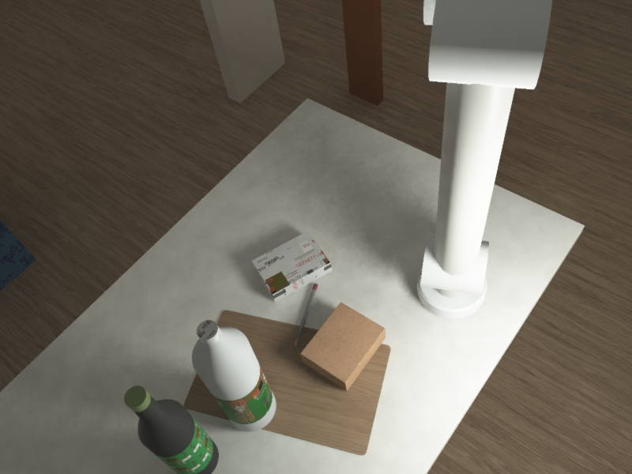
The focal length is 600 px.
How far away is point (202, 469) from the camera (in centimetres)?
98.3

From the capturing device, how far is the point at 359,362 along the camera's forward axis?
1.059 metres

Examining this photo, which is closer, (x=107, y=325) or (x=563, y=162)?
(x=107, y=325)

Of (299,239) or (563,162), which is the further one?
(563,162)

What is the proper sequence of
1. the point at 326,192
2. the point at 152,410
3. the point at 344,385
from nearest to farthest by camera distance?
1. the point at 152,410
2. the point at 344,385
3. the point at 326,192

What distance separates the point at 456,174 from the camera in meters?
0.787

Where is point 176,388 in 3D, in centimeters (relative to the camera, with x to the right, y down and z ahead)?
(-25.9, 28.1, 111.4)

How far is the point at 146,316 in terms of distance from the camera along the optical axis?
120.9cm

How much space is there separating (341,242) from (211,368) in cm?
49.0

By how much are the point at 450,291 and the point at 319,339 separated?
256mm

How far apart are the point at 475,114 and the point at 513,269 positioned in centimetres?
58.3

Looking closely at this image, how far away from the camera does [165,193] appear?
7.505 feet

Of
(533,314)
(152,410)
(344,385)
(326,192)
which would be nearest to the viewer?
(152,410)

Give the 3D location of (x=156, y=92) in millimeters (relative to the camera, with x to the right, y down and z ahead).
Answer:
(-699, -637, 2634)

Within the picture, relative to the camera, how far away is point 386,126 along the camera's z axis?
7.740 feet

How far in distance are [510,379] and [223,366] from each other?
1141 mm

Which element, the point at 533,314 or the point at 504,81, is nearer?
the point at 504,81

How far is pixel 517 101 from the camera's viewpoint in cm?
236.0

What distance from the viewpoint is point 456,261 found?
100.0 centimetres

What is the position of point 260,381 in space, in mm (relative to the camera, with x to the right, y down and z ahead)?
(-88, 229, 949)

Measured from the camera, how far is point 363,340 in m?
1.082

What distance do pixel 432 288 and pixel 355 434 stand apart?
0.304m

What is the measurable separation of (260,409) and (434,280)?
374mm
